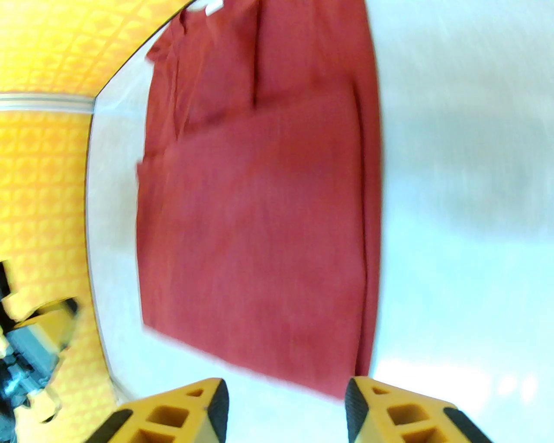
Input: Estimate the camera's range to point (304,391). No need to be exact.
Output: Estimated at 20 centimeters.
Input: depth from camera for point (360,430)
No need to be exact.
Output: Around 7 centimeters.
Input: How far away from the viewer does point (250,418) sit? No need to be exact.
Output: Estimated at 25 centimeters.
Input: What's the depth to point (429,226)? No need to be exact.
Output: Somewhere near 15 centimeters.
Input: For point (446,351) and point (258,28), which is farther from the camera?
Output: That would be point (258,28).
